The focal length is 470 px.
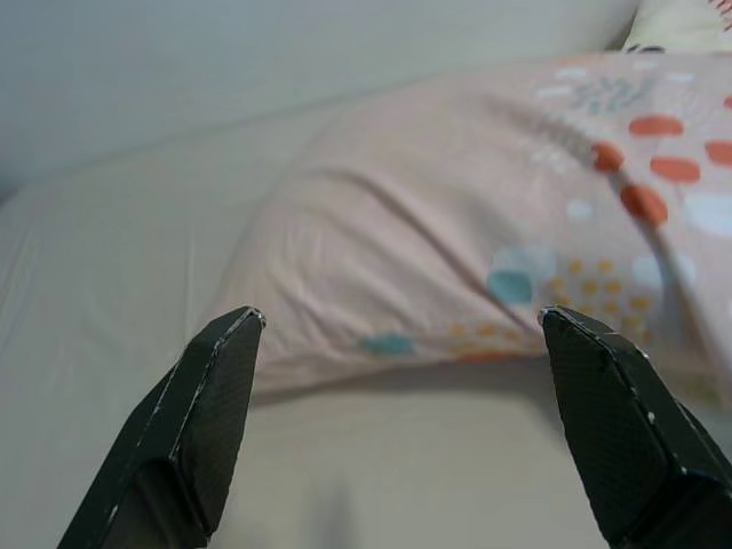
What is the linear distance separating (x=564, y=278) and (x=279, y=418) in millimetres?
266

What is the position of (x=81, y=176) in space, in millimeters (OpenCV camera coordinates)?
(-528, -172, 844)

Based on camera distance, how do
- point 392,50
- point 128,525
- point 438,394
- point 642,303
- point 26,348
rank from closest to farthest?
point 128,525
point 642,303
point 438,394
point 26,348
point 392,50

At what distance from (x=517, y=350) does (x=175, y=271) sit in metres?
0.475

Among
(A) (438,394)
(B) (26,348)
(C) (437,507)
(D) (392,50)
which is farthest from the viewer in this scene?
(D) (392,50)

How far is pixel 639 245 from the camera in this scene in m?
0.278

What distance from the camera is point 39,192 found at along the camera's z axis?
2.737 feet

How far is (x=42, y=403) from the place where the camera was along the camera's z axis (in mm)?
502

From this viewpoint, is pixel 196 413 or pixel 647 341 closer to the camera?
pixel 196 413

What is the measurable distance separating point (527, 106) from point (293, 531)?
0.382 metres

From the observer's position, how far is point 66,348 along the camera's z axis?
554 mm

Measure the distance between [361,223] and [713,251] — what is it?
0.212 metres

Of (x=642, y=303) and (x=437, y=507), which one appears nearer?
(x=642, y=303)

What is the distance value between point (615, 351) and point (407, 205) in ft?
0.832

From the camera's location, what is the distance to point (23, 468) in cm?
44.5

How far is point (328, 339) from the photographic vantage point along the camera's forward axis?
308 mm

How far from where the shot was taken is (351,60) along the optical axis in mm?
827

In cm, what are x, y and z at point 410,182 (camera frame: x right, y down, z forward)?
(2.9, -6.6, 34.5)

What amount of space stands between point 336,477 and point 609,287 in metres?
0.244

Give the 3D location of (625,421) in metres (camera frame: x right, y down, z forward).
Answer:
(0.041, 0.025, 0.075)

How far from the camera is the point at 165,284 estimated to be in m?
0.601

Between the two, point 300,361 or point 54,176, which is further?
point 54,176

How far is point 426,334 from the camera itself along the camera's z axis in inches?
11.55
